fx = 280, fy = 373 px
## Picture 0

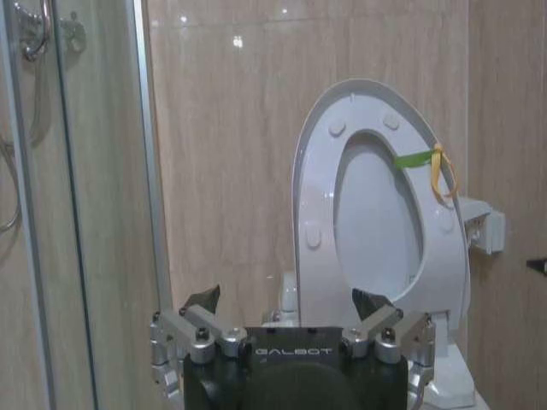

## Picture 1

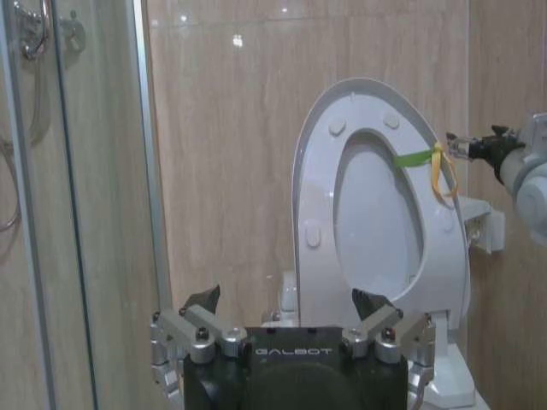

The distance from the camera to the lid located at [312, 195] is 0.620 meters.
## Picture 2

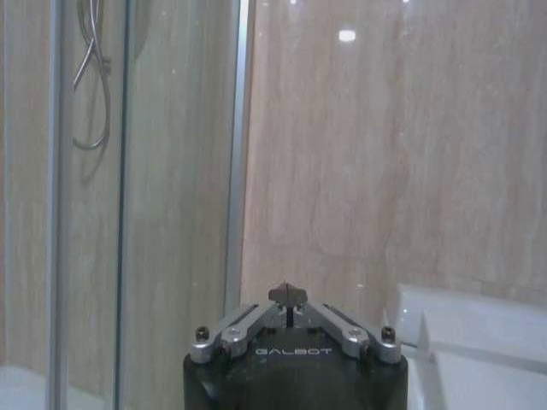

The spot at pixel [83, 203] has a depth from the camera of 0.891 meters.
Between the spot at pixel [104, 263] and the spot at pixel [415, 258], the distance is 0.902 meters.
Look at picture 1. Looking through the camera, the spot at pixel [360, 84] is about 0.676 meters away.
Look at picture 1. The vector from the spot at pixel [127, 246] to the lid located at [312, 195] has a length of 0.608 meters.
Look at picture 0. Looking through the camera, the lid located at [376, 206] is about 0.674 meters away.
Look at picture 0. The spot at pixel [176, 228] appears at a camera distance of 0.947 meters.
